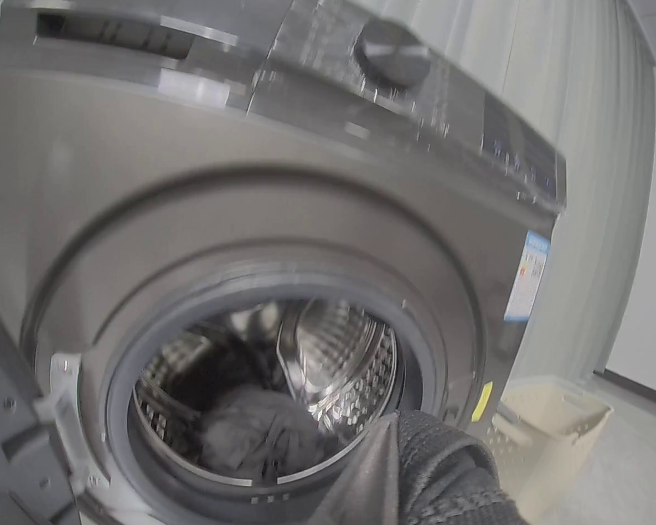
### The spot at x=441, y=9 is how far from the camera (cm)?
63.3

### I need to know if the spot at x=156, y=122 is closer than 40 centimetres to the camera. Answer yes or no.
Yes.

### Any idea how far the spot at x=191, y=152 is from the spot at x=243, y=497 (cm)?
38.3

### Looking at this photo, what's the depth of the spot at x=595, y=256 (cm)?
111.1

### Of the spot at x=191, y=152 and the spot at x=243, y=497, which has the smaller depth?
spot at x=191, y=152

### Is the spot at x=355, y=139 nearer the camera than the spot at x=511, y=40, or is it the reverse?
spot at x=355, y=139

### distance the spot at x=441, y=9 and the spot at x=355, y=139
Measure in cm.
84.2

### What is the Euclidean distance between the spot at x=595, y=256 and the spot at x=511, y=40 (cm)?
119.0

